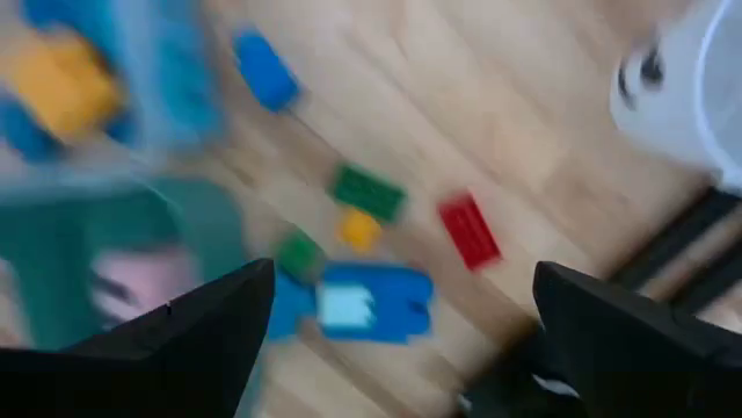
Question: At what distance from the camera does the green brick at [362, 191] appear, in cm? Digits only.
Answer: 32.6

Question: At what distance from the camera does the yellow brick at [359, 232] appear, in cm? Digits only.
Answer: 33.8

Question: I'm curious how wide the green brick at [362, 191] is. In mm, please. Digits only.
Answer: 30

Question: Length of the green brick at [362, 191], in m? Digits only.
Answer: 0.059

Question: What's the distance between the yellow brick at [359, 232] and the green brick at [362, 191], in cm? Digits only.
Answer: 3.8

